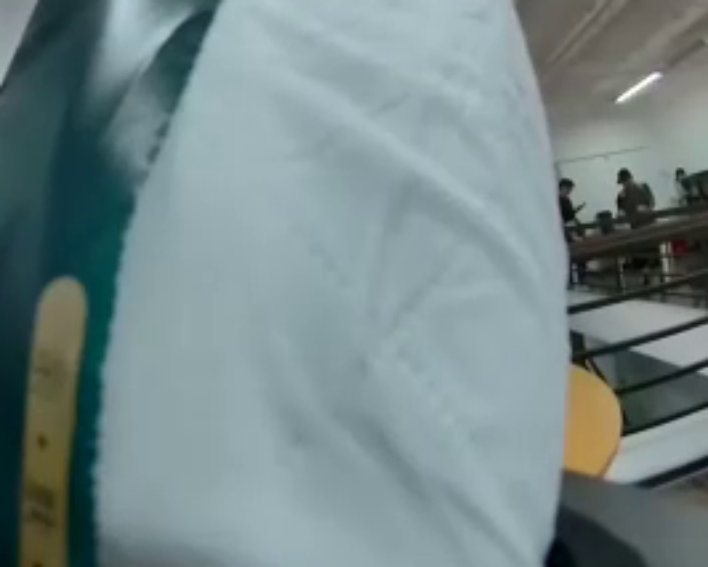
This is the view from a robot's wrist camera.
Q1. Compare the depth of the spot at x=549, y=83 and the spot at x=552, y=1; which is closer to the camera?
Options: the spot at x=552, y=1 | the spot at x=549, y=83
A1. the spot at x=552, y=1

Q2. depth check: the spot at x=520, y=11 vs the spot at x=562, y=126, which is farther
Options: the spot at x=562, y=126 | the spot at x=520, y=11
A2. the spot at x=562, y=126

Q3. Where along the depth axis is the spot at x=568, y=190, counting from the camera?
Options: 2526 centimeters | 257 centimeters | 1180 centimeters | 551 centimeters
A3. 551 centimeters

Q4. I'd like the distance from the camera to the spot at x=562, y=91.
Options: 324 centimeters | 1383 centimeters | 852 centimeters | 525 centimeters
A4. 525 centimeters

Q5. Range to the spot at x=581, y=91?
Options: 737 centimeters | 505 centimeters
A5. 505 centimeters

